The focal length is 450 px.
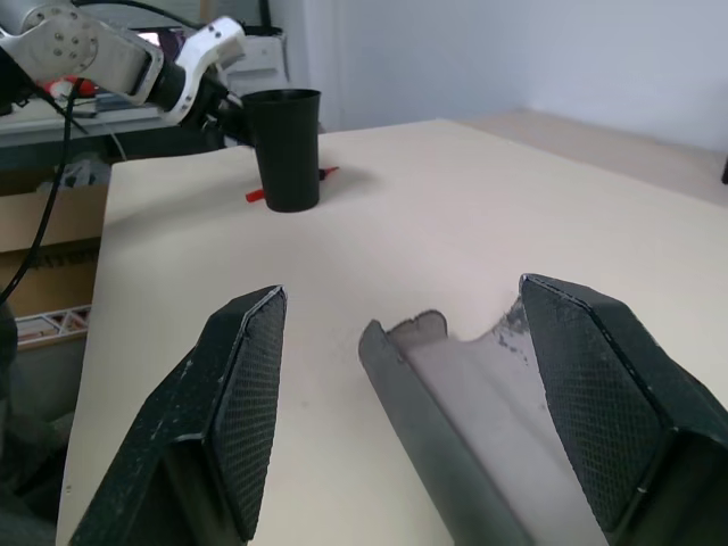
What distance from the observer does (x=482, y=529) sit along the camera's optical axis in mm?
163

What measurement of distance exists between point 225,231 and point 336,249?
0.393ft

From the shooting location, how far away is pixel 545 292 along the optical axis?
0.091m

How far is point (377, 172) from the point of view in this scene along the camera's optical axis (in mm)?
576

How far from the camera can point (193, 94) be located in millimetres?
440

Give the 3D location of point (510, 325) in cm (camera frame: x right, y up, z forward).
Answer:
(9.3, -3.4, 27.6)

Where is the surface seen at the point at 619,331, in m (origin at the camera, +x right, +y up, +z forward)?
(0.041, -0.010, 0.070)

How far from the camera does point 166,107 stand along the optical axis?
43.8 centimetres

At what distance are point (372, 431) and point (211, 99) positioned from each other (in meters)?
0.377

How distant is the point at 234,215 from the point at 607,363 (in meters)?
0.445

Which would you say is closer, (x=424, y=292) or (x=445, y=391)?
(x=445, y=391)

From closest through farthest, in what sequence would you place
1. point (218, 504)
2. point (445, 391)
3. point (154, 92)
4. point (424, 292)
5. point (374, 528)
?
point (218, 504) → point (374, 528) → point (445, 391) → point (424, 292) → point (154, 92)

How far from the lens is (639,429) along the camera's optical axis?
61 mm

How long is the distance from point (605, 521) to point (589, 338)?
0.028 metres

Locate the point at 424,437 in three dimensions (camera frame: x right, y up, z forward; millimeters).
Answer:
(30, -75, 201)

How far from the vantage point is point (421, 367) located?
256 millimetres

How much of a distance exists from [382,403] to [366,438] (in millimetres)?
22

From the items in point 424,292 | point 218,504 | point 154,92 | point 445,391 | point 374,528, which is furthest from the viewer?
point 154,92

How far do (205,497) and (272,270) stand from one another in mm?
321

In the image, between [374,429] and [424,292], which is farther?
[424,292]

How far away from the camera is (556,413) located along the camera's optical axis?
0.279 feet

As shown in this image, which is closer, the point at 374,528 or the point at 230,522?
the point at 230,522

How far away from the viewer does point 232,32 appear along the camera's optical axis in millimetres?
445
